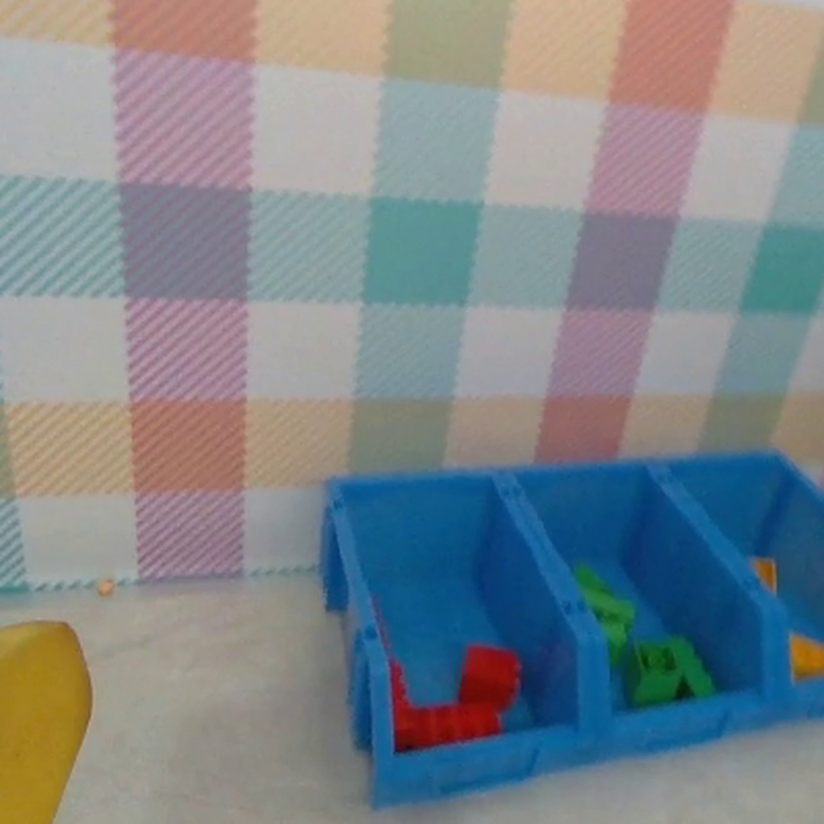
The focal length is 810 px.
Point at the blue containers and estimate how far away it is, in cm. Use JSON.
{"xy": [454, 769], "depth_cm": 51.8}
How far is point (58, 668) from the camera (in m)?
0.088
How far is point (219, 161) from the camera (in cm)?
56.4
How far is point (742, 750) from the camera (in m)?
0.620
